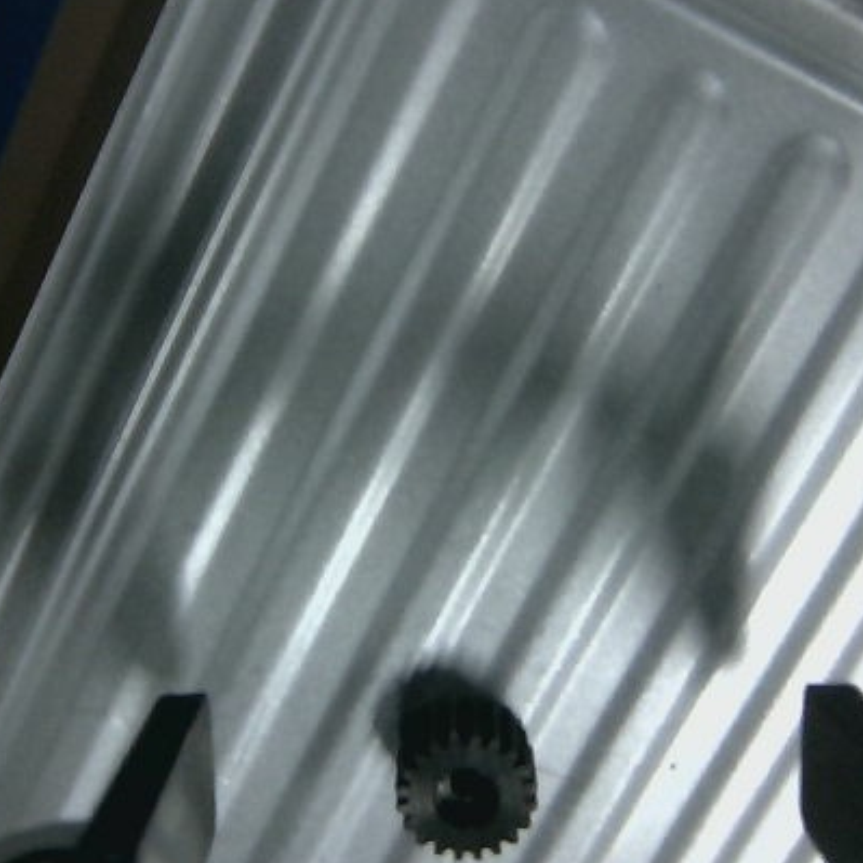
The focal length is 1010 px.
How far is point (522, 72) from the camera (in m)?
0.14
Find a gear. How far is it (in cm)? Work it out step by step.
Pixel: (468, 775)
Edge pixels: (396, 776), (535, 776)
Apparent size = 535 - 396 = 139 px
Real size ≈ 2.1 cm
Distance = focal length * real size / apparent size = 1010 * 2.1 / 139 = 15.3 cm
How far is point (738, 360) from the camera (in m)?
0.15
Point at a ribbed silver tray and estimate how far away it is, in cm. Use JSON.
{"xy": [578, 299], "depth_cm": 15.1}
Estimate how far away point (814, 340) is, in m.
0.15
